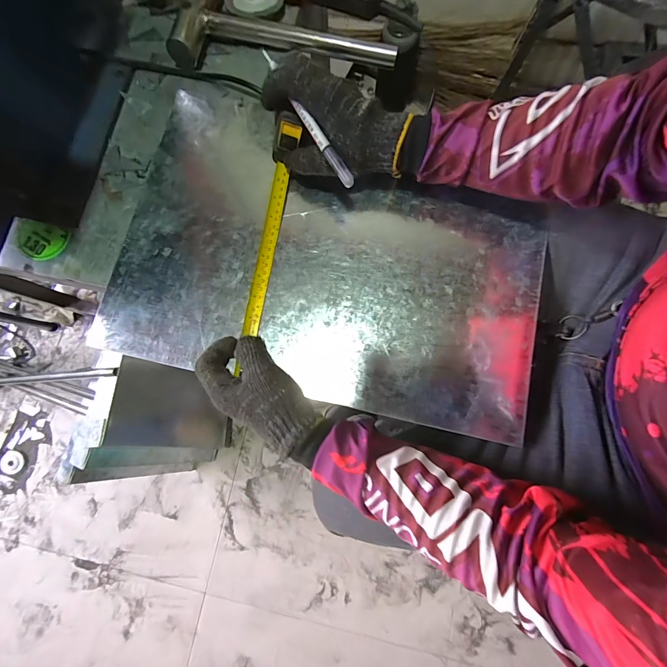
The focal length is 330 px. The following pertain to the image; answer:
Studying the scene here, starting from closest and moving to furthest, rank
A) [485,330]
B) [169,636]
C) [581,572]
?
[581,572] → [485,330] → [169,636]

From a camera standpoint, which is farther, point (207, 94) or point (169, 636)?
point (169, 636)

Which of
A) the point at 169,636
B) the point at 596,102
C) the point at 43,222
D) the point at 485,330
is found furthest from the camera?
the point at 169,636

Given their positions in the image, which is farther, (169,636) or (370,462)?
(169,636)

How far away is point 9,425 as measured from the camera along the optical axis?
2.911 ft

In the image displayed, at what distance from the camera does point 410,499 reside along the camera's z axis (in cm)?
28.2

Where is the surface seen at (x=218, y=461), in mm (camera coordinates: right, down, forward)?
(-301, 334, 855)

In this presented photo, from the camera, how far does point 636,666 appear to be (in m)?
0.17

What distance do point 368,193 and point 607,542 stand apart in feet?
1.28

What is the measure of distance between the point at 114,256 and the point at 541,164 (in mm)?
479

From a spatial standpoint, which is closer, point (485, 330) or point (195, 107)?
point (485, 330)

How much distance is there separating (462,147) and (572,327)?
24.3cm

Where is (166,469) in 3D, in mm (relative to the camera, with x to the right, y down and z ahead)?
(-394, 322, 774)

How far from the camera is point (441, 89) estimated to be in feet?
3.29

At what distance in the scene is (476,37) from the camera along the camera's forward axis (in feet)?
2.96

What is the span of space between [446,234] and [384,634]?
0.93m

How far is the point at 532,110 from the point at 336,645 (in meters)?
1.08

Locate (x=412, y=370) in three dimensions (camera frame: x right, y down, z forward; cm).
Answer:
(8.8, 4.2, 36.5)

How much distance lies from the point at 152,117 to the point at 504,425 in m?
0.58

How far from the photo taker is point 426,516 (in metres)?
0.28

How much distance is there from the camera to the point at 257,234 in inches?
15.71

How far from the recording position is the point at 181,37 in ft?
1.37

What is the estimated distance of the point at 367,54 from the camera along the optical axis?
1.425 feet
